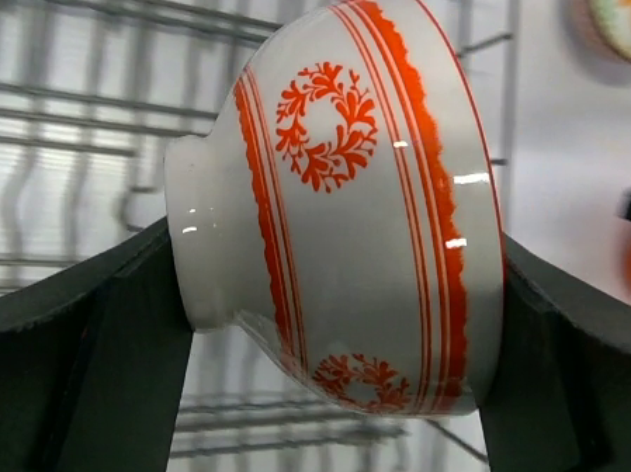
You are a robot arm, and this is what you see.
Set the gripper width for the striped bowl at (x=333, y=208): how wide is it? Tell me briefly. Edge to edge, the striped bowl at (x=333, y=208) spans 2.5 inches.
